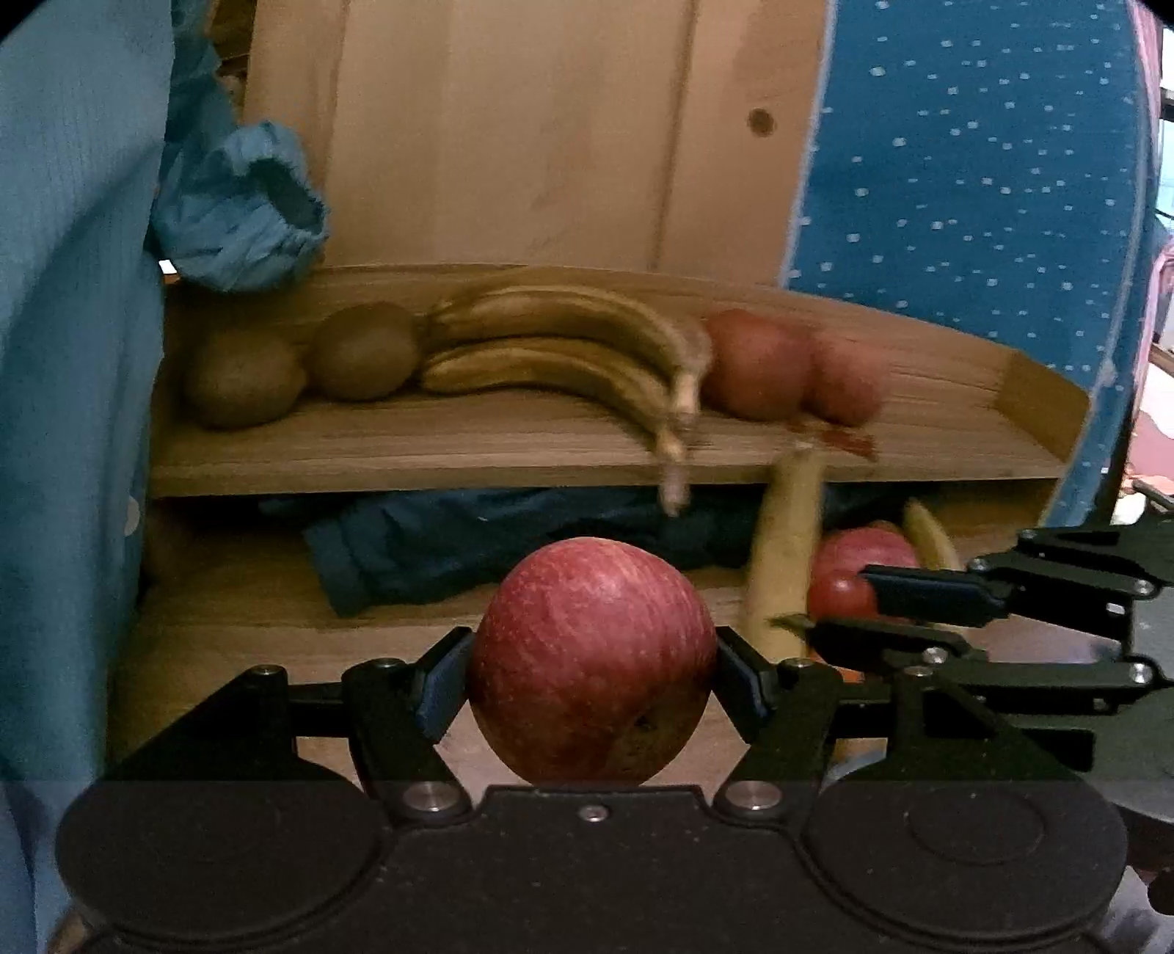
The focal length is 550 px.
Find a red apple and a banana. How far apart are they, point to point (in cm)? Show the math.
Red apple: at (596, 643), depth ≈ 11.7 cm
Banana: at (577, 365), depth ≈ 28.6 cm
Difference across the image ≈ 10.5 cm
Depth difference = 28.6 − 11.7 = 16.9 cm
Total distance = √(difference across the image² + depth difference²) = √(10.5² + 16.9²) = 19.9 cm
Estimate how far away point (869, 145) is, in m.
0.29
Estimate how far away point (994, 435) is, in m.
0.37
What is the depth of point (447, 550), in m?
0.24
